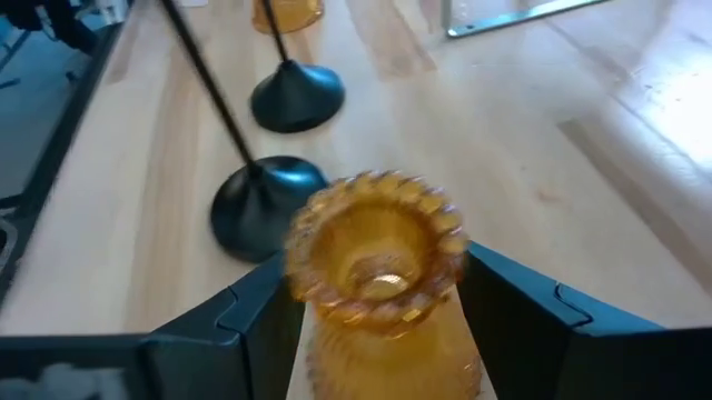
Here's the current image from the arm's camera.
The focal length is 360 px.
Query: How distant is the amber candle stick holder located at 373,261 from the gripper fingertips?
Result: 1.9 cm
